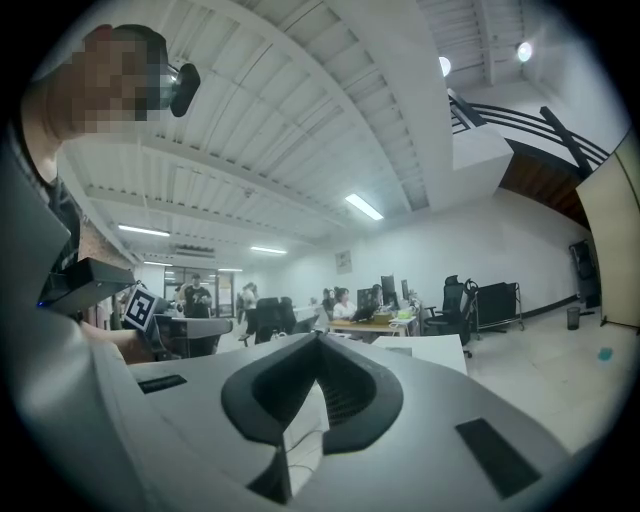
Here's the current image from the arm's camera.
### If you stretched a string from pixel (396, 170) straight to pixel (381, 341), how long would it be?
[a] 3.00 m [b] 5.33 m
[a] 3.00 m

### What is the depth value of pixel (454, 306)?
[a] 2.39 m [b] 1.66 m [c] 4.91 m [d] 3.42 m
[a] 2.39 m

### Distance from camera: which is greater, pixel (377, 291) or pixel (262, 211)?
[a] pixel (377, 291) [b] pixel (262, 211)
[b] pixel (262, 211)

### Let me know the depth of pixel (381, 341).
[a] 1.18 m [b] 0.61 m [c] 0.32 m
[a] 1.18 m

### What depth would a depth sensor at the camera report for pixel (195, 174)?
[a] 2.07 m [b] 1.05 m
[a] 2.07 m

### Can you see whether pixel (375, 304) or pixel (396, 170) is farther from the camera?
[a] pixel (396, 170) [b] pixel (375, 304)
[a] pixel (396, 170)

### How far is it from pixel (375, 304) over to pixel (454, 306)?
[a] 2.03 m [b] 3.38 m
[a] 2.03 m

